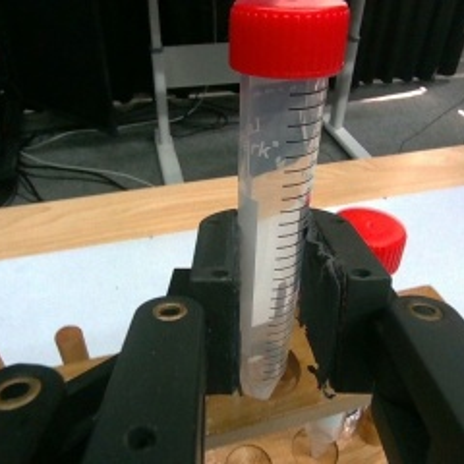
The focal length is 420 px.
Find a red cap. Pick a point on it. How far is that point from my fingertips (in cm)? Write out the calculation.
Where the fingertips would meet: pixel (267, 260), depth ≈ 11.4 cm
Red cap: pixel (287, 33), depth ≈ 6.4 cm
Forward = object depth − fingertip depth = 6.4 − 11.4 = -5.0 cm
Right of the fingertips ≈ -0.1 cm
Down from the fingertips ≈ -3.8 cm
Distance = √(forward² + right² + down²) = √((-5.0)² + (-0.1)² + (-3.8)²) = 6.3 cm
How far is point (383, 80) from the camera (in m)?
2.267
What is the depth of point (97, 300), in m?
0.263
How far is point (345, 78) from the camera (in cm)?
165.7
